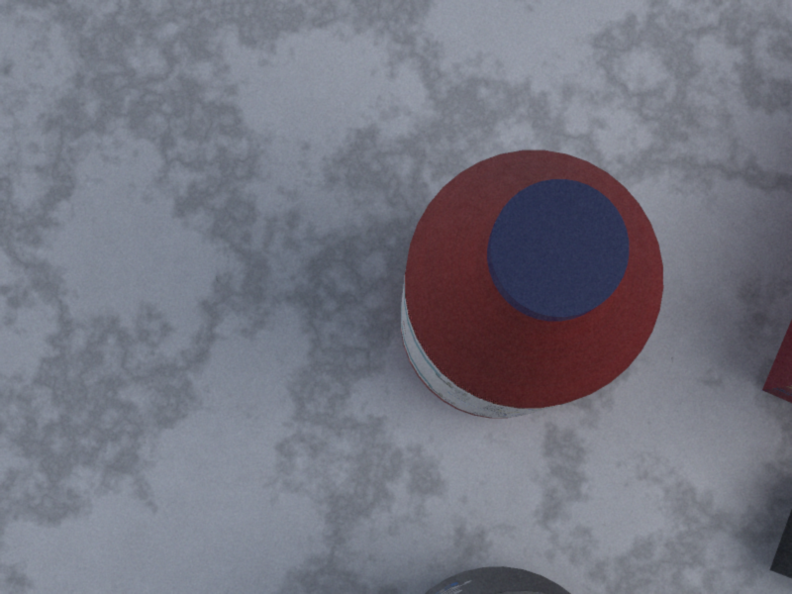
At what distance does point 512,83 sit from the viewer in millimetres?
584

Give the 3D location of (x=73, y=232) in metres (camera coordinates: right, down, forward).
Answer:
(-0.108, -0.022, 0.578)

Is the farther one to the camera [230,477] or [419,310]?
[230,477]

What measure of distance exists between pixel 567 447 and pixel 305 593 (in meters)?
0.10

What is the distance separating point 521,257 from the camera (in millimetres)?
371

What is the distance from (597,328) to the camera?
1.327 ft

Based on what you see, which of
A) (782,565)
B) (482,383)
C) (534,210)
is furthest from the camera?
(782,565)

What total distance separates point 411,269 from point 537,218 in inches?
2.58

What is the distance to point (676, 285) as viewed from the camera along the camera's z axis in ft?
1.90

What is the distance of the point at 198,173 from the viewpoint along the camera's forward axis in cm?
58.0

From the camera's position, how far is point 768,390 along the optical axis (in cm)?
56.8

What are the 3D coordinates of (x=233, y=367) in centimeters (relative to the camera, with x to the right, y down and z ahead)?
(-5.4, 2.4, 57.5)

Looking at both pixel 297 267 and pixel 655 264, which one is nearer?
pixel 655 264

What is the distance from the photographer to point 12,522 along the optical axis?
569mm

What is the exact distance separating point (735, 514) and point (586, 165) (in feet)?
0.61

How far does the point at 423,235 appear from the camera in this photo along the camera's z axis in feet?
1.41

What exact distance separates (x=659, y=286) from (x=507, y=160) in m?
0.05
